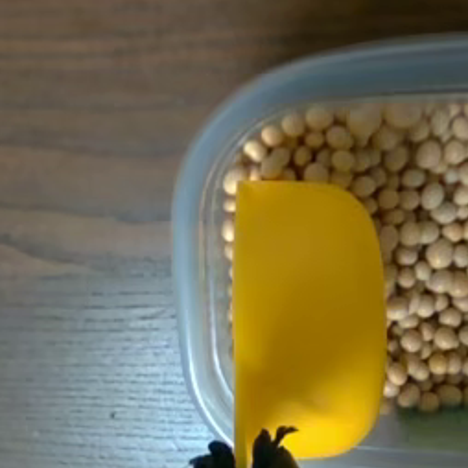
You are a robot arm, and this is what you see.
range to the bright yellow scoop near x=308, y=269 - 0.113 m
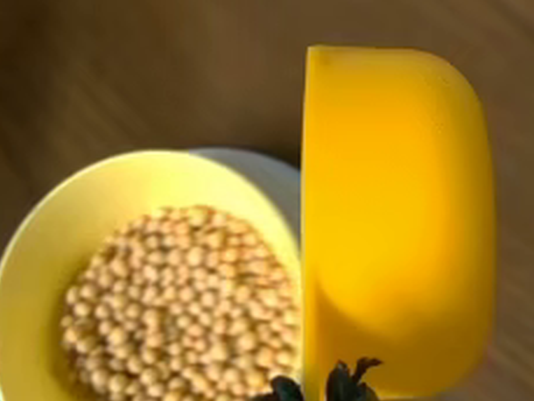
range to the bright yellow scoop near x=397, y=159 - 0.115 m
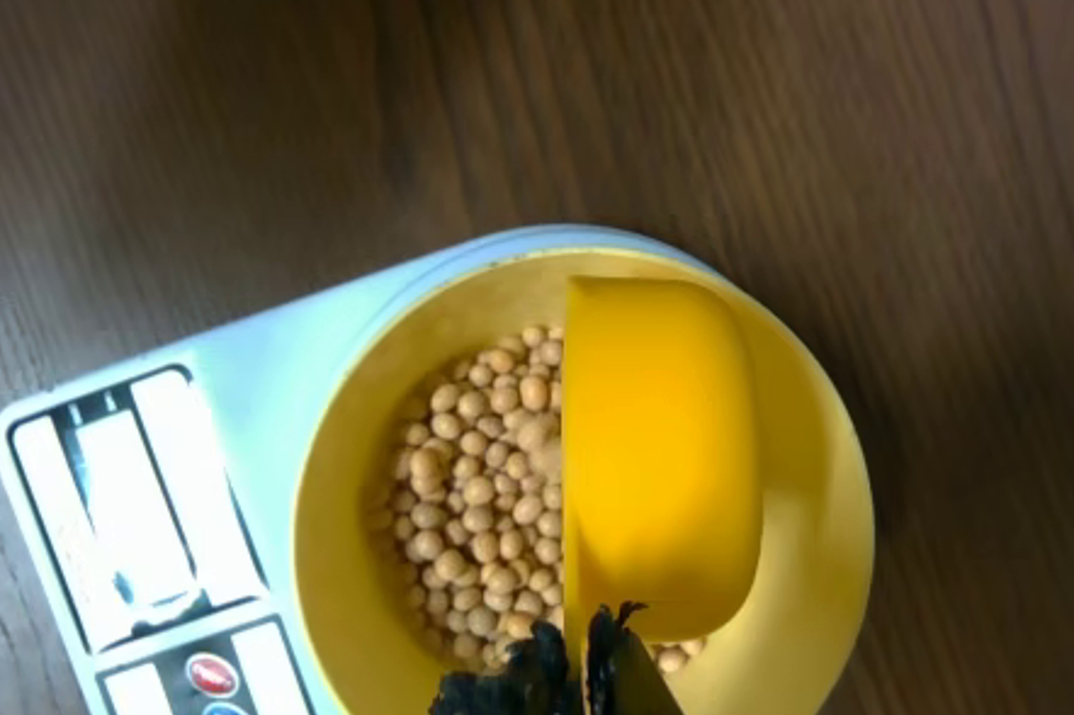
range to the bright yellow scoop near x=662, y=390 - 0.113 m
